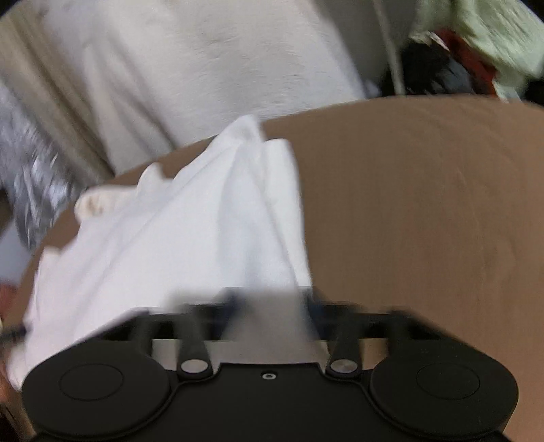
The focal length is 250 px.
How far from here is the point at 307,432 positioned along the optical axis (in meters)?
0.036

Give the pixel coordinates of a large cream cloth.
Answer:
(190,68)

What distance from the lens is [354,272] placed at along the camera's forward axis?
16.4cm

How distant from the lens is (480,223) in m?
0.141

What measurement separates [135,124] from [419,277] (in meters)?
0.776

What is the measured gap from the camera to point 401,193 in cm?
18.9

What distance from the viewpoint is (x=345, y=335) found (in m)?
0.071

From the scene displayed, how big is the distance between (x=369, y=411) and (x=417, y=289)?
122mm

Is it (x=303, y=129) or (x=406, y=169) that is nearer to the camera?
(x=406, y=169)

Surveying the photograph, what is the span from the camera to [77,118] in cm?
81.3

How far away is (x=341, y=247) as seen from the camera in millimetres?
181

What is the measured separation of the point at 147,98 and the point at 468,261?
71.8 centimetres

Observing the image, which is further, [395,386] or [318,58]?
[318,58]

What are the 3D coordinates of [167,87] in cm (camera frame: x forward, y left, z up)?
(52.2, 24.5, 36.5)

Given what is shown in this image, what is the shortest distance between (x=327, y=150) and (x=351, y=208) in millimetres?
95

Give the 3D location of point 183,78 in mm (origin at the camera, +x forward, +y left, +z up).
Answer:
(516, 202, 384)

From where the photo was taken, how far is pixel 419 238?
0.519 feet

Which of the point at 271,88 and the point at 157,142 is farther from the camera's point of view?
the point at 157,142
